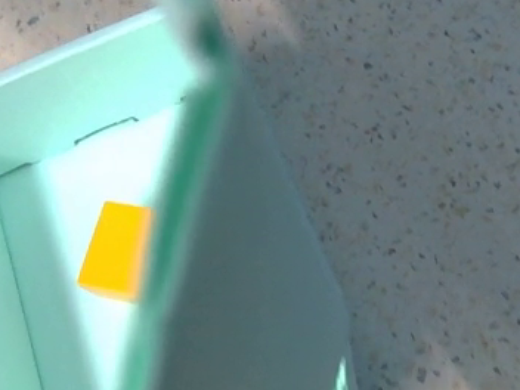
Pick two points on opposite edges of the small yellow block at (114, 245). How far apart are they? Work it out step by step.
Actual size: about 3.2 cm
Edge pixels: (106, 295), (122, 204)
Size in pixels = sqrt((122 - 106)^2 + (295 - 204)^2) = 92 px
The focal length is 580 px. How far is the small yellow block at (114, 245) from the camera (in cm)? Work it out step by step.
Distance from the camera = focal length * actual size / size in pixels = 580 * 3.2 / 92 = 20.2 cm
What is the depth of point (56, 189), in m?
0.224
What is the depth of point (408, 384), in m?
0.195
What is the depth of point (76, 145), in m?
0.228
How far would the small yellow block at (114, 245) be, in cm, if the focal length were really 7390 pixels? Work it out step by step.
Distance from the camera = focal length * actual size / size in pixels = 7390 * 3.2 / 92 = 257.0 cm
